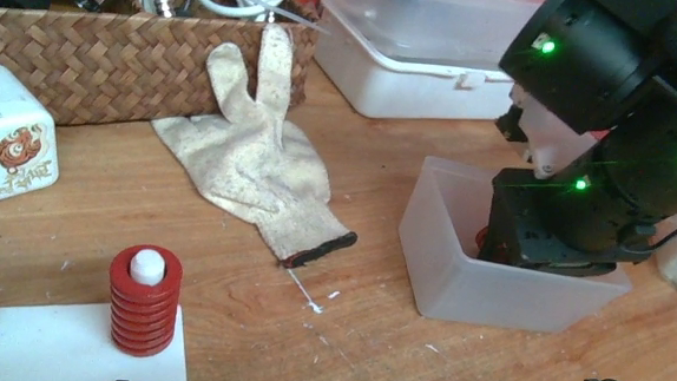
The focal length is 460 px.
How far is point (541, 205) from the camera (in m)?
0.291
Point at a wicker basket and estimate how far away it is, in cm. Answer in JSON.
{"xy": [120, 53], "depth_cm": 31.6}
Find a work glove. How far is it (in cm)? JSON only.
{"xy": [256, 153], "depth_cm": 34.9}
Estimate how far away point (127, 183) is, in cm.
32.2
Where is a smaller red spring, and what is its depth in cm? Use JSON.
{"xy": [146, 300], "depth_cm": 19.8}
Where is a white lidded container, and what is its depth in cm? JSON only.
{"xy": [439, 35], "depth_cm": 46.6}
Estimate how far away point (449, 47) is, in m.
0.483
